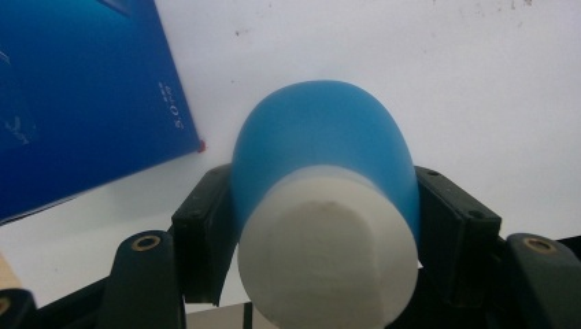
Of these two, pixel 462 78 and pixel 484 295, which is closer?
pixel 484 295

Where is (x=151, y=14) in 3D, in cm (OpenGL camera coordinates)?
(-9.9, 10.7, -21.0)

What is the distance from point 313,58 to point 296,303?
20.1 centimetres

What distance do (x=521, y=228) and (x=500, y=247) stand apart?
0.227 m

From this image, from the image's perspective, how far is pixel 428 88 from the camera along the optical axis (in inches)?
9.15

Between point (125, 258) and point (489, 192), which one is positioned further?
point (489, 192)

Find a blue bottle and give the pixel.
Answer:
(322,152)

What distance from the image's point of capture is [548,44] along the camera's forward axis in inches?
8.72

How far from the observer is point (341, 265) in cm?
6.7

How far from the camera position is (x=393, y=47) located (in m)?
0.229

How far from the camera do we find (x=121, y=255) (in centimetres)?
6.5

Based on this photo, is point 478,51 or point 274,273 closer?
point 274,273

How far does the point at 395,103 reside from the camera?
0.235 metres

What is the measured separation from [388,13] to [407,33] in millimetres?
21

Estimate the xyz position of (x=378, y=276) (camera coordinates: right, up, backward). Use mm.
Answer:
(20, -25, -67)

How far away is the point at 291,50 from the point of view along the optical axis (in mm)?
234

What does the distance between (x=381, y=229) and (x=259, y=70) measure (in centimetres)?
20.0

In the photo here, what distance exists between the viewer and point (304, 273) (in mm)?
68
